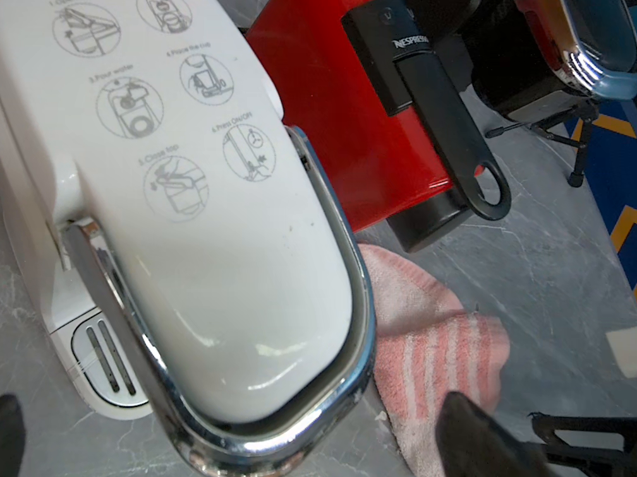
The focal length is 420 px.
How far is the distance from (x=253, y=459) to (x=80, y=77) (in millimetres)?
130

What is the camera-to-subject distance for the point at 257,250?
5.77 inches

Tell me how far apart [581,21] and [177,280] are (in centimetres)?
35.1

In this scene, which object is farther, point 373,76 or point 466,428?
point 373,76

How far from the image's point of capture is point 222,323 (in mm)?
139

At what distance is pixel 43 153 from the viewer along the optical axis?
0.387 feet

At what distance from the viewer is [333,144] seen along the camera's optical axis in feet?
1.00

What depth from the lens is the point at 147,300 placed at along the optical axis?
13.0 cm

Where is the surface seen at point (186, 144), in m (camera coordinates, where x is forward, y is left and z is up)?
(0.140, 0.046, 0.031)

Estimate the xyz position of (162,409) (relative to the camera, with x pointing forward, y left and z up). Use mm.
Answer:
(132, 49, -49)

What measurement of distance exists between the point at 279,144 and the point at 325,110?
154 millimetres

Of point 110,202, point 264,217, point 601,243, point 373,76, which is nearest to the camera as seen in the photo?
point 110,202

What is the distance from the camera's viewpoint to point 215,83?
15.2 centimetres

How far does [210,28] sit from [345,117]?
0.14 metres

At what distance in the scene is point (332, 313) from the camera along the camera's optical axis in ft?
0.52

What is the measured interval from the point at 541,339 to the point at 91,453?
509 millimetres

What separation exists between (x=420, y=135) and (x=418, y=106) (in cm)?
1.7

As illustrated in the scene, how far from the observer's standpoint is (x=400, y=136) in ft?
0.90

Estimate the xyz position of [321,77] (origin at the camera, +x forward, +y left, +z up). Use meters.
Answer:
(0.296, -0.001, 0.108)

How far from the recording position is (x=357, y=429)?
0.42 m

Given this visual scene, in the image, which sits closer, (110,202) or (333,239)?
(110,202)

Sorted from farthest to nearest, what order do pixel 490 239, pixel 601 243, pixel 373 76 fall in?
pixel 601 243 → pixel 490 239 → pixel 373 76
